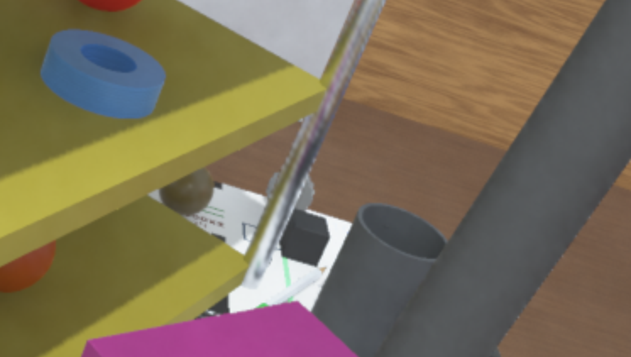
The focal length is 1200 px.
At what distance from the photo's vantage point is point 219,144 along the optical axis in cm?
66.9

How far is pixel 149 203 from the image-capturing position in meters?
0.88

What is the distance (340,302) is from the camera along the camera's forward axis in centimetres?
80.6

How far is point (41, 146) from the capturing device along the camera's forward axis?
57.5 cm

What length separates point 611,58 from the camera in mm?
434

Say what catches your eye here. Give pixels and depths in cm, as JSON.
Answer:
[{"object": "block", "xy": [305, 237], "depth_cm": 91.6}, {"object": "mug", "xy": [376, 274], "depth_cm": 78.8}, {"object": "ball", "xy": [188, 193], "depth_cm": 89.2}]
